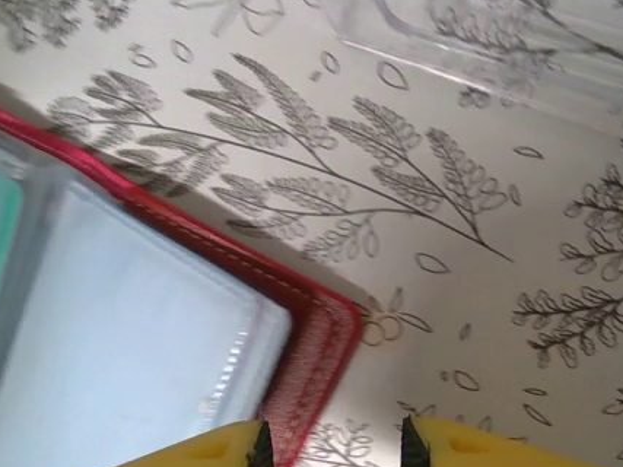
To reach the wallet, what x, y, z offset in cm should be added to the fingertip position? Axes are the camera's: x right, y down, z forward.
-6.3, -1.3, 3.6
